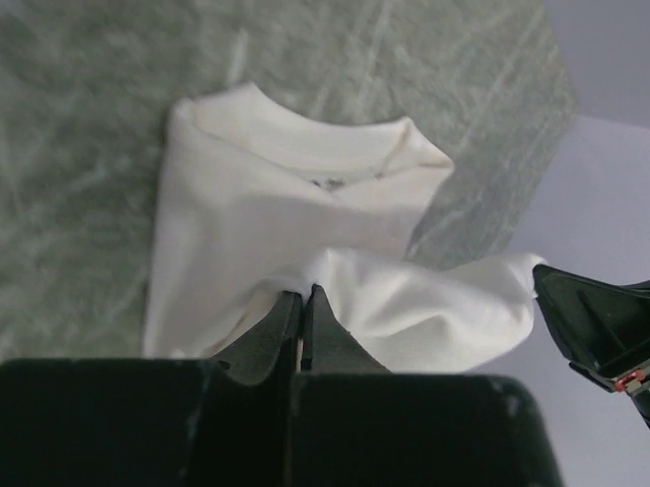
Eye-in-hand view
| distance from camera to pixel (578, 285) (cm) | 28 |
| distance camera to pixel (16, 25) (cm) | 13 |
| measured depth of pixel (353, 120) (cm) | 26 |
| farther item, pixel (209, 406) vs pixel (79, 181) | pixel (79, 181) |
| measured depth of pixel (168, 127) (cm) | 18 |
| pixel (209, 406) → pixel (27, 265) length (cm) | 16 |
